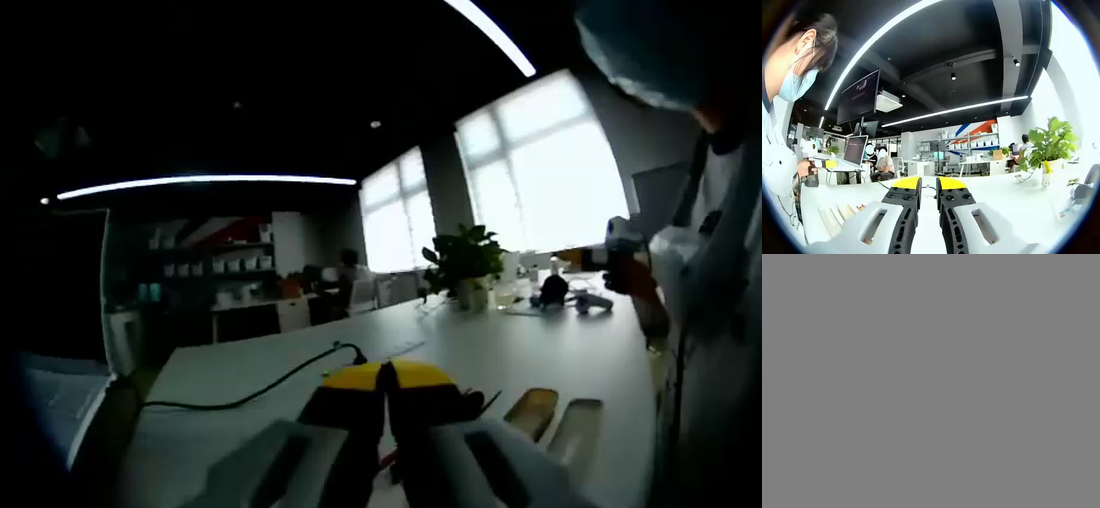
How far from the spot at pixel x=889, y=100 is the table at x=1000, y=193 (m)? Just the number.
Answer:
3.25
What's the camera's distance to the table at x=1000, y=193 (m)? Just the number.
Answer:
0.42
Compare the depth of the spot at pixel x=936, y=157 and the spot at pixel x=903, y=34. Which is farther?
Answer:
spot at pixel x=936, y=157
Camera-wise, the spot at pixel x=863, y=200 or the spot at pixel x=952, y=122, which is closer?
Answer:
spot at pixel x=863, y=200
